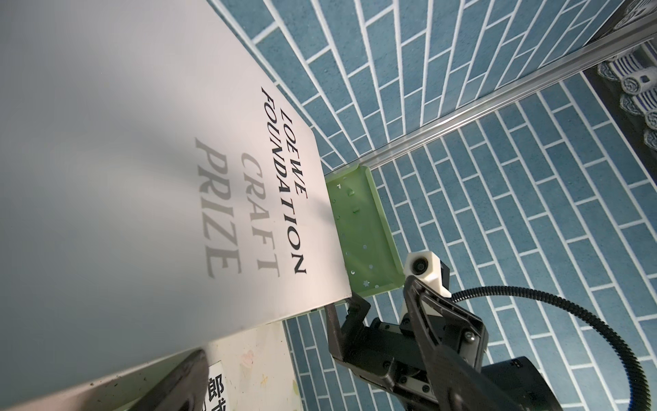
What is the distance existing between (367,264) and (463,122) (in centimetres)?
45.4

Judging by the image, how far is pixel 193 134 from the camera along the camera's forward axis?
0.316 feet

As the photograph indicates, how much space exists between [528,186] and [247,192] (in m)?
0.638

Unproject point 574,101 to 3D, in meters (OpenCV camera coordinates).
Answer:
(0.547, -0.247, 0.495)

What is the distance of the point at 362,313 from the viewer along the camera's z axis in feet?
0.798

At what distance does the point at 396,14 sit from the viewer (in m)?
0.287

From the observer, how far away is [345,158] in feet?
2.023

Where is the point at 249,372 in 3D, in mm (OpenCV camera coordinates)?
(-146, 287, 483)

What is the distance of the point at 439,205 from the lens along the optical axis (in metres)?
0.578

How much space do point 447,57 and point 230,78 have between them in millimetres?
403

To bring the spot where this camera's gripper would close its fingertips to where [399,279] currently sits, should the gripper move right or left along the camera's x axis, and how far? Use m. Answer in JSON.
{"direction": "right", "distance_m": 0.117}

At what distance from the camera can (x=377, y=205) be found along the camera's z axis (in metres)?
0.368

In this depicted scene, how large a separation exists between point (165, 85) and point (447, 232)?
2.000 feet

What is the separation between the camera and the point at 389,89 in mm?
413

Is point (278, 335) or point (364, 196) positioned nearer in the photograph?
point (364, 196)

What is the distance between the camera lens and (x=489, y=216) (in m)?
0.535

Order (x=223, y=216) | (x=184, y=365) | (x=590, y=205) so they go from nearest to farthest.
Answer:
(x=184, y=365) < (x=223, y=216) < (x=590, y=205)

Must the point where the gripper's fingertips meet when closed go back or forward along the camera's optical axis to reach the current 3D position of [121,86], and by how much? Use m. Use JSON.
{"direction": "back", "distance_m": 0.019}

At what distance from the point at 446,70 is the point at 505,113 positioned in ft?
0.816

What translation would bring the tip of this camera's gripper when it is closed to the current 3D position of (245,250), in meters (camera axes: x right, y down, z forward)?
(-0.036, -0.039, 0.020)

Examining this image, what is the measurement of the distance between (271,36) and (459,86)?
40.1cm

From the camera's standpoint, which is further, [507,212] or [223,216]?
[507,212]

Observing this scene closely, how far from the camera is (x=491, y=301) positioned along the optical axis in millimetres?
519

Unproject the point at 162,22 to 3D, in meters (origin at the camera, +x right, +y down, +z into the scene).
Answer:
(-0.069, -0.083, 0.101)

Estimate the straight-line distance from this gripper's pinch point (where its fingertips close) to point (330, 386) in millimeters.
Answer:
667

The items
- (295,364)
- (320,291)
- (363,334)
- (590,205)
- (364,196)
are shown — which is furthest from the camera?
(295,364)

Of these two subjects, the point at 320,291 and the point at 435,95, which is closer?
the point at 320,291
